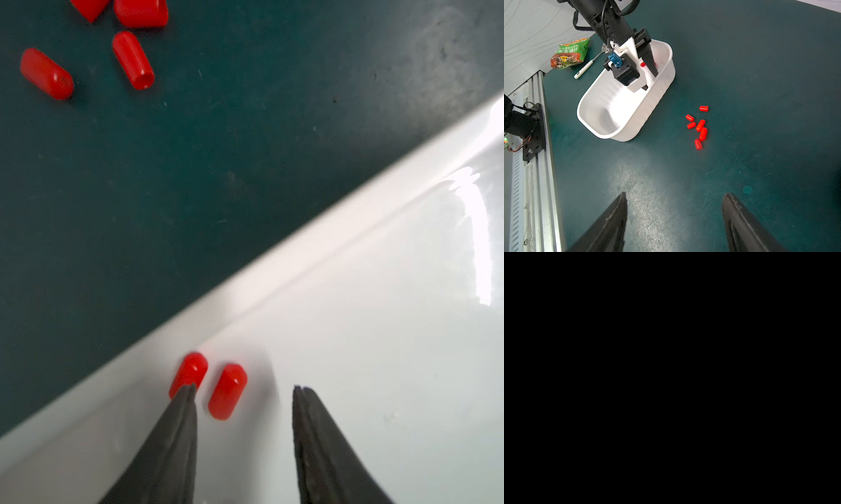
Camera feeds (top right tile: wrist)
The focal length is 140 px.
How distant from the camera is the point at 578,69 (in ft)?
1.789

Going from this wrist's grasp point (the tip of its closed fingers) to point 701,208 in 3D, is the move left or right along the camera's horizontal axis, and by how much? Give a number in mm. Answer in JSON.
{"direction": "right", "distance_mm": 49}

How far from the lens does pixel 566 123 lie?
1.434ft

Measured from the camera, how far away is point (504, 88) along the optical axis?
591 millimetres

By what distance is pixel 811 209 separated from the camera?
205mm

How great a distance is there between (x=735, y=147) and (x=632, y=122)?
8.28 inches

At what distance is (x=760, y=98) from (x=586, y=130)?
1.459ft

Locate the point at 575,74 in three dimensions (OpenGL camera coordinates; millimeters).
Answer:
(-370, 186, -538)

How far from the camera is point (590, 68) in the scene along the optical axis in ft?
1.720

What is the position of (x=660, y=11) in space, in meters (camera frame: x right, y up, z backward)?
(-0.047, 0.417, -0.542)

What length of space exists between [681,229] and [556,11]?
807mm

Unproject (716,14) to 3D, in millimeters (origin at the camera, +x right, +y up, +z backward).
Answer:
(136, 325, -437)

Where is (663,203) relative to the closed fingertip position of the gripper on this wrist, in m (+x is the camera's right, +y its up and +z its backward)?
(-0.016, -0.085, -0.169)

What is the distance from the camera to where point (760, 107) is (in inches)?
11.12

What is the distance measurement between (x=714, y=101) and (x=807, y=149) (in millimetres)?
176

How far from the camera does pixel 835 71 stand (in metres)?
0.269

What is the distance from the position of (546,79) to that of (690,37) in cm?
61.1

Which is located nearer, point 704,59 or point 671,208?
point 671,208

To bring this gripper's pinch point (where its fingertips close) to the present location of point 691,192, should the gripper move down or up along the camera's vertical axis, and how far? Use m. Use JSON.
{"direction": "down", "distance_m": 0.063}

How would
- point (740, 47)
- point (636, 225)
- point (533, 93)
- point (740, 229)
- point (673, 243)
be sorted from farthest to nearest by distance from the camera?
1. point (533, 93)
2. point (740, 47)
3. point (636, 225)
4. point (673, 243)
5. point (740, 229)

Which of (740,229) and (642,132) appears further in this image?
(642,132)

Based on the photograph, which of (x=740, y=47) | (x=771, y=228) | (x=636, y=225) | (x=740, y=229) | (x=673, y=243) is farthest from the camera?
(x=740, y=47)

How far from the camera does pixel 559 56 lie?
518mm

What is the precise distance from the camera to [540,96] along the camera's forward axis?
536 millimetres

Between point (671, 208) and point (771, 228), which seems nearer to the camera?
point (771, 228)

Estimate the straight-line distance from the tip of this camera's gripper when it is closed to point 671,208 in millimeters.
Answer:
184

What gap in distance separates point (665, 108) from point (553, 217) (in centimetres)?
34.1
